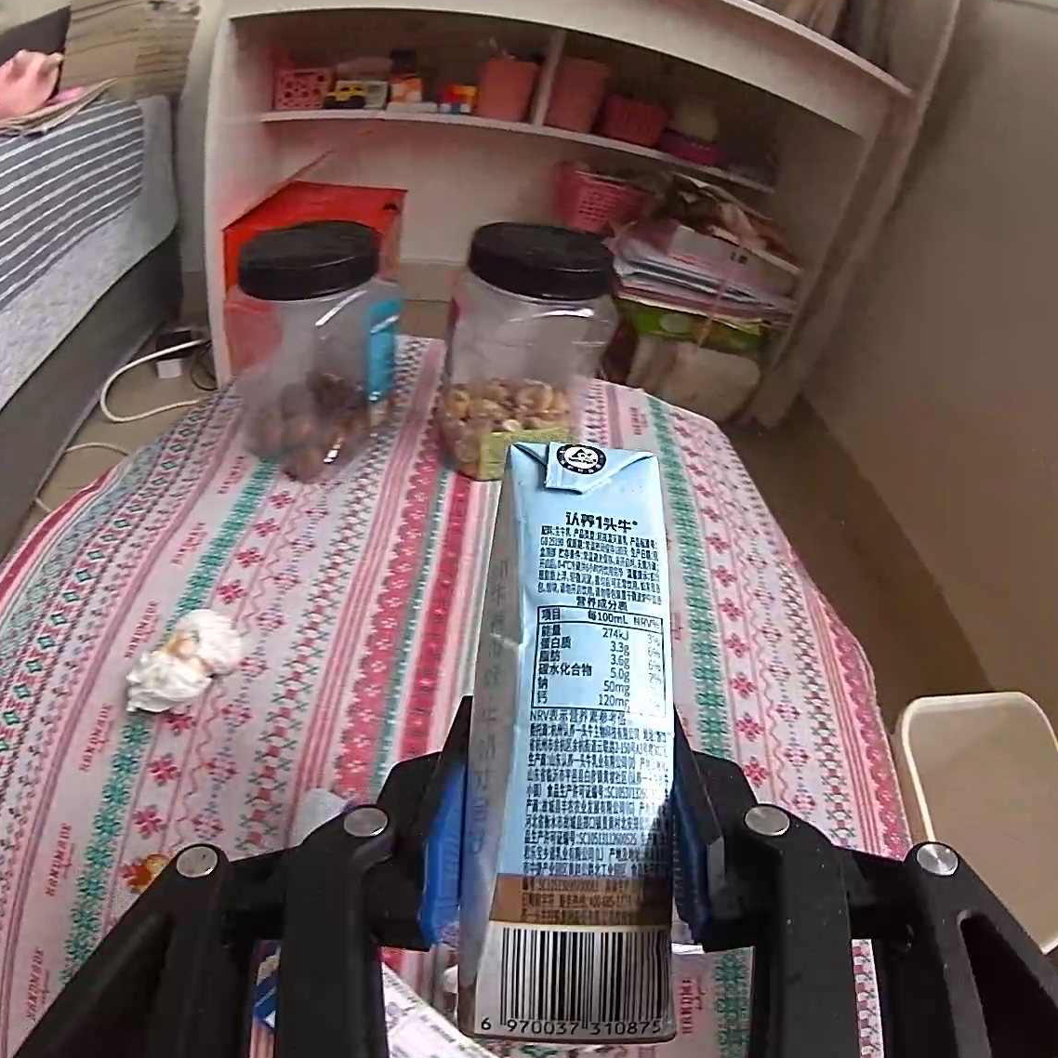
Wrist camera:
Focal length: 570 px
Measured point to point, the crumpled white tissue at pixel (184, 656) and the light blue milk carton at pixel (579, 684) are 0.226 m apart.
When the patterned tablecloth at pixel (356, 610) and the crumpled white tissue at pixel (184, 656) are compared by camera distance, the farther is the patterned tablecloth.
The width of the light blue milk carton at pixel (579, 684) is 0.035 m.
